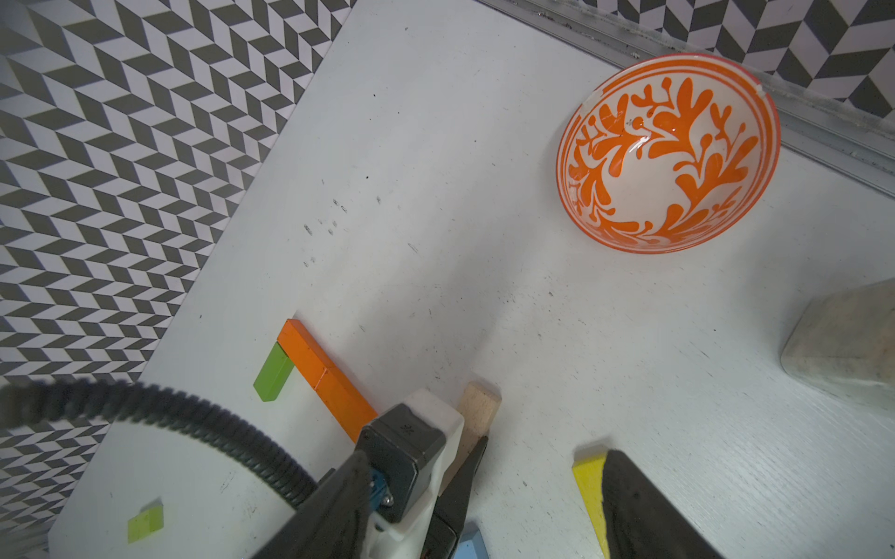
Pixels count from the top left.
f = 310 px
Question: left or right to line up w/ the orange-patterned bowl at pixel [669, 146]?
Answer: Right.

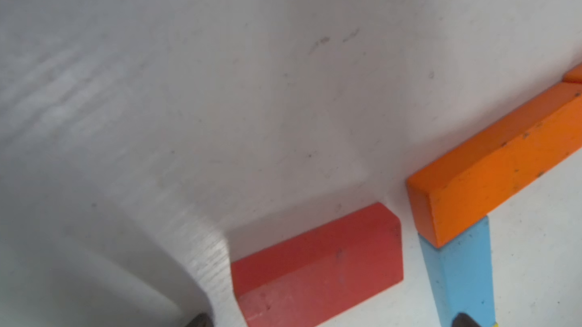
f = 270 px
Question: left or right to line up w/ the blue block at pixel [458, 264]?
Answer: Right.

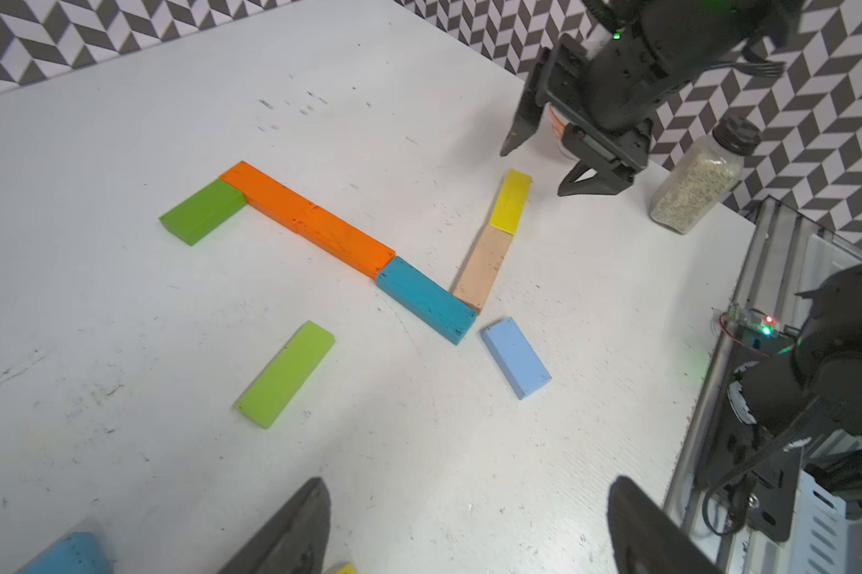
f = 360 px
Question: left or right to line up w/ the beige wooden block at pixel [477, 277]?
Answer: Right.

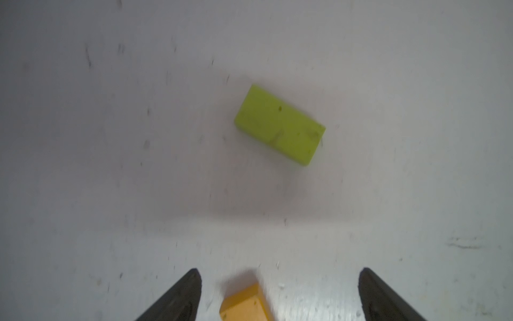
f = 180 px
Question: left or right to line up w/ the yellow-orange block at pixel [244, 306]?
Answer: Left.

